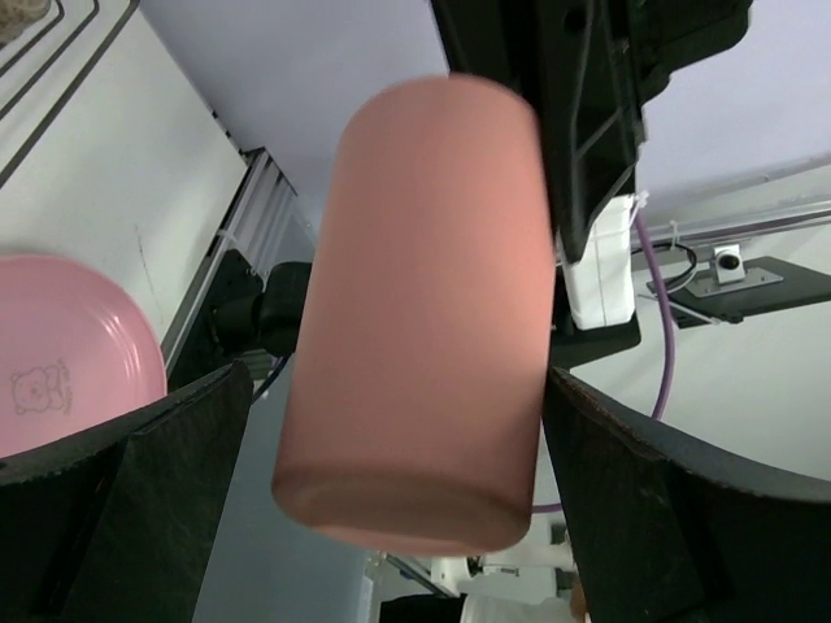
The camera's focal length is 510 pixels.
What distance along the pointing axis separates the jaws from the pink plate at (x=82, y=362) in inches? Leave out the unit.
=> 5.8
Could you tell me how far to the left or right the pink plate is from the fingers in inches? Leave out the unit. Count right as positive.
=> -10.6
